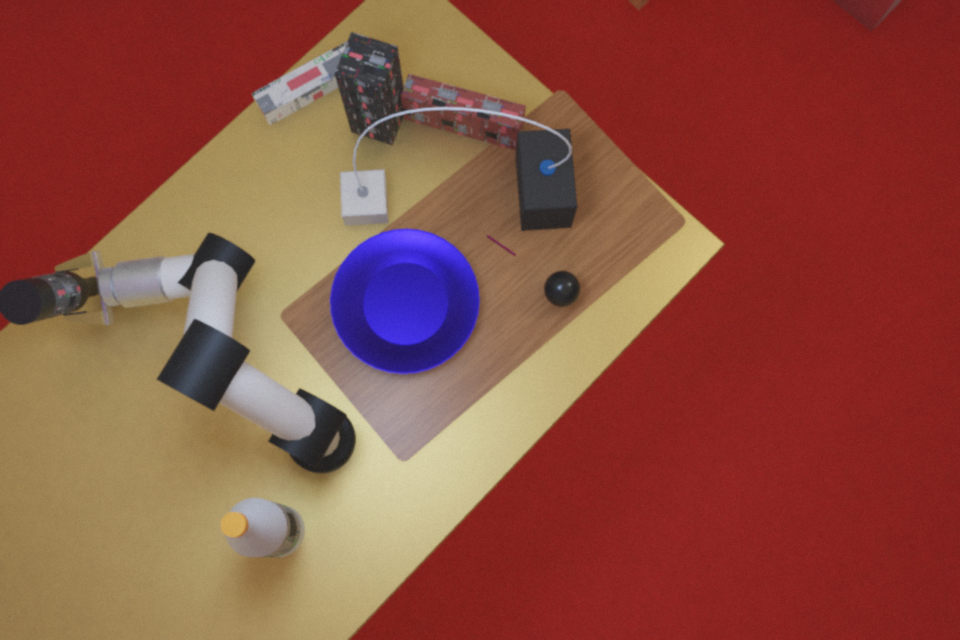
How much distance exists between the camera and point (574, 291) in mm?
1552

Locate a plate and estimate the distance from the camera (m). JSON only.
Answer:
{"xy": [404, 301], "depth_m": 1.594}

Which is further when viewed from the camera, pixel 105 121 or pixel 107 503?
pixel 105 121

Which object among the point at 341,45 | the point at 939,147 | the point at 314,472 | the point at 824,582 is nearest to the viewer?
the point at 314,472

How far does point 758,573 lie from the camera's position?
2.21m

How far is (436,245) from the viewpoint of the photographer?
1599mm

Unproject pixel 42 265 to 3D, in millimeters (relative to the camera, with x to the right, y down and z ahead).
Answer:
(-1012, -126, 2360)

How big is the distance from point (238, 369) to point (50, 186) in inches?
56.54

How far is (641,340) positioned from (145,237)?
3.802ft

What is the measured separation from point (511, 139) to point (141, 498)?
31.12 inches

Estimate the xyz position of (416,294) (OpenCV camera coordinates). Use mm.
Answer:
(-99, -40, 1596)

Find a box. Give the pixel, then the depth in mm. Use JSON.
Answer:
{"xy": [462, 120], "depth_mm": 1603}

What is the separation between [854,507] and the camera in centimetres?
224.7

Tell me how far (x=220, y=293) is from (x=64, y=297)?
0.826 feet

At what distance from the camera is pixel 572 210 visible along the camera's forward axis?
1542mm

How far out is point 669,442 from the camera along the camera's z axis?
2277 millimetres

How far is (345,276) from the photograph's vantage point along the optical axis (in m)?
1.59

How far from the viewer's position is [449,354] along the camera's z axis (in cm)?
155.5

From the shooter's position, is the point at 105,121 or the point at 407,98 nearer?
the point at 407,98
